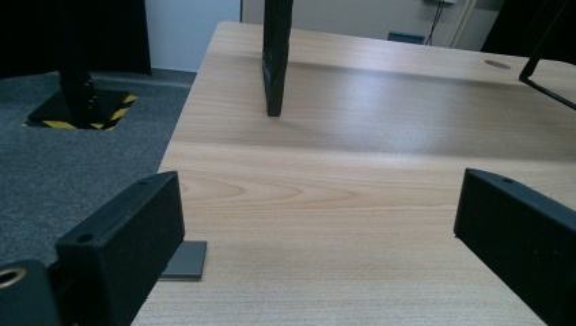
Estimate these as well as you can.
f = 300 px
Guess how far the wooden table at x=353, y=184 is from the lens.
0.224 m or so.
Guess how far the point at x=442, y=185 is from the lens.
0.239 m or so.
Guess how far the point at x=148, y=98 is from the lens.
1.609 m or so.
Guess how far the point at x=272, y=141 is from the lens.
0.255 m or so.
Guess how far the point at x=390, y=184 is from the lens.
0.230 m or so.
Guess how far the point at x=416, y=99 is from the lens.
0.382 m or so.
